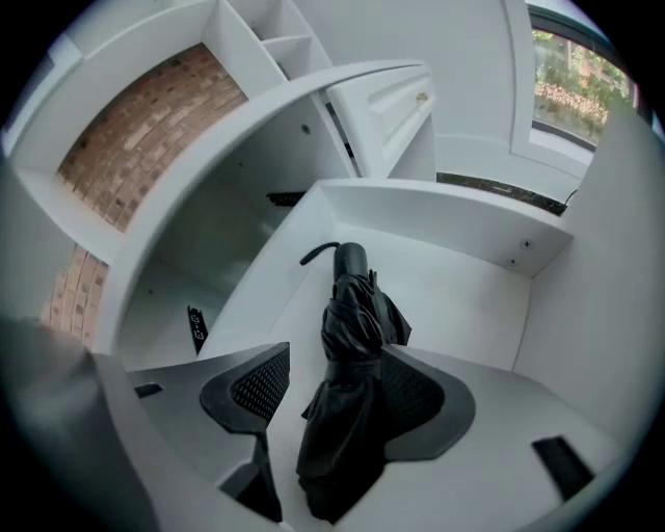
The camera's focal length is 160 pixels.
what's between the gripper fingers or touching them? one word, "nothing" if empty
umbrella
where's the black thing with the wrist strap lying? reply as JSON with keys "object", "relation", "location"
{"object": "folded black umbrella", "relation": "in", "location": "white drawer"}
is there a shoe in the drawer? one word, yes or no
no
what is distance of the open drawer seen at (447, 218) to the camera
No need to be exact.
Roughly 14 centimetres
